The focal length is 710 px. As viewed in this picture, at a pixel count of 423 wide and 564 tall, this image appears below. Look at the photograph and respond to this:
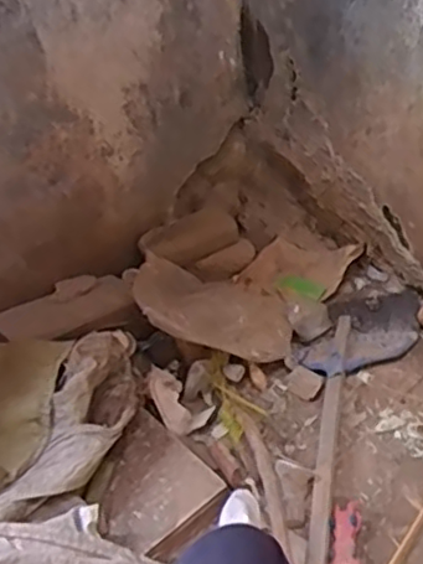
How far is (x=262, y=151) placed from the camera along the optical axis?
163.4 cm

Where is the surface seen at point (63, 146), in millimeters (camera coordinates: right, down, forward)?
(-270, -255, 1369)

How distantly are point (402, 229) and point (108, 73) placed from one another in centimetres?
64.2

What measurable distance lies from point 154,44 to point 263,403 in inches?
27.93

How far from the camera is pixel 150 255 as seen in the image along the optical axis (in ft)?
4.756

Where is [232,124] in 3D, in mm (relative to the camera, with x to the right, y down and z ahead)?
(50, -348, 1560)

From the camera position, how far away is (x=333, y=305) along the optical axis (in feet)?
4.826

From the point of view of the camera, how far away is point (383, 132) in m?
1.286

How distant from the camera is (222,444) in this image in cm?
124.1

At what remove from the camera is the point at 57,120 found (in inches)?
52.74

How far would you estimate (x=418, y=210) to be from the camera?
1.324 meters

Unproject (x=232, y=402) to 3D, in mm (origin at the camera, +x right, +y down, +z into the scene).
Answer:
(43, 216, 1314)

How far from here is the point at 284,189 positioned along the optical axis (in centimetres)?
168.9

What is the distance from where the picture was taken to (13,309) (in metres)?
1.454

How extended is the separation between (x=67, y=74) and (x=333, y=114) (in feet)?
1.650

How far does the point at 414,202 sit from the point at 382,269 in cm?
21.7

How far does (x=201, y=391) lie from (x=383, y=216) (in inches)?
19.51

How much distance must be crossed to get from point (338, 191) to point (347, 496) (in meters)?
0.631
